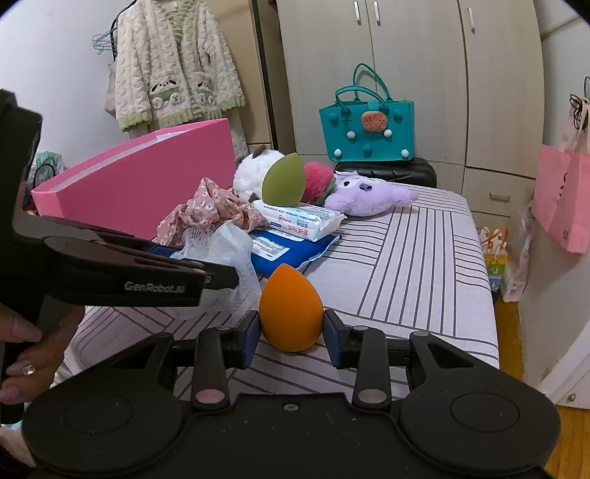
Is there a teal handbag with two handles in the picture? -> Yes, a teal handbag with two handles is standing near the back.
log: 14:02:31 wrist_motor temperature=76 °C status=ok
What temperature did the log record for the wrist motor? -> 76 °C
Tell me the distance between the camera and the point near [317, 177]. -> Roughly 281 mm from the viewpoint.
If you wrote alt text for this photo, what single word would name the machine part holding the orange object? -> Gripper
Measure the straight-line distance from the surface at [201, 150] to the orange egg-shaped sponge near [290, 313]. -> roughly 305 mm
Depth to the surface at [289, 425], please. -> About 48 mm from the camera.
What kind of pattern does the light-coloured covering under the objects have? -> It has thin dark lines running in different directions on a pale background.
